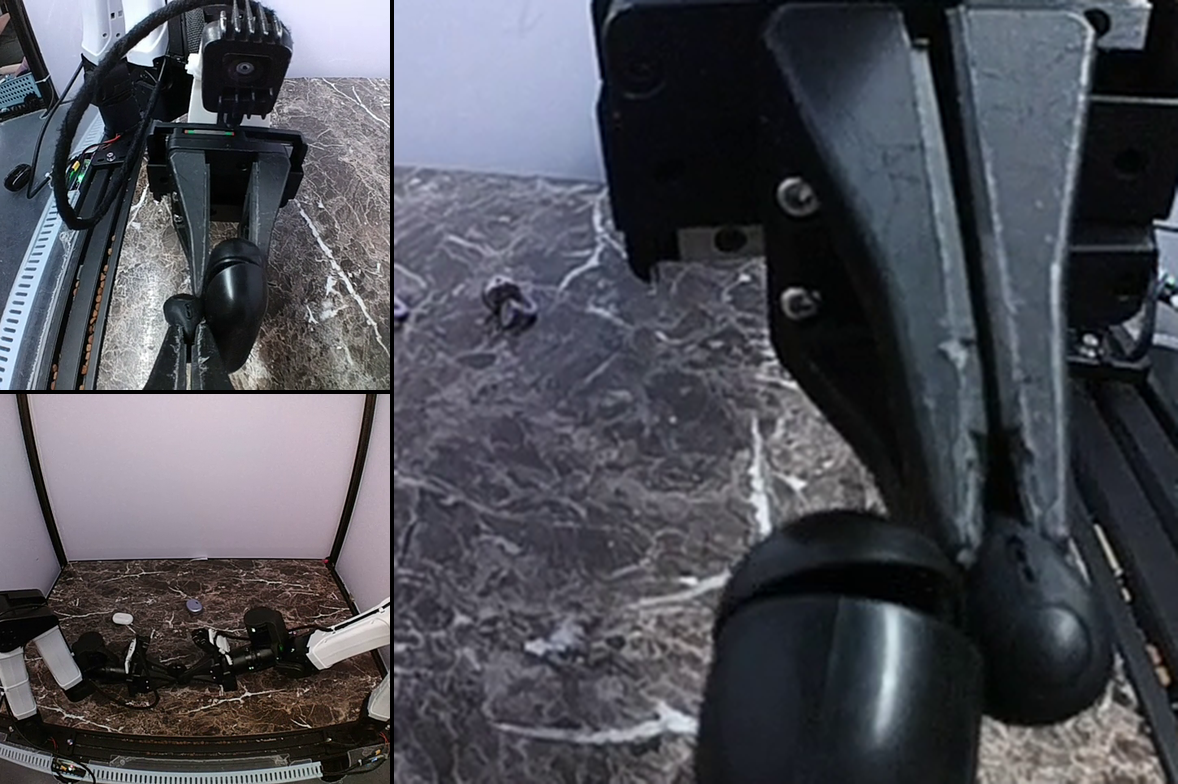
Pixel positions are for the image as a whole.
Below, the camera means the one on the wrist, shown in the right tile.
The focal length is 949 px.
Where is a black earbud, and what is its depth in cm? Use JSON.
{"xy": [836, 749], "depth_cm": 6.6}
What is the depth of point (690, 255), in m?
0.175
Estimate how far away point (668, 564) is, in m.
0.292
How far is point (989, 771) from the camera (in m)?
0.233
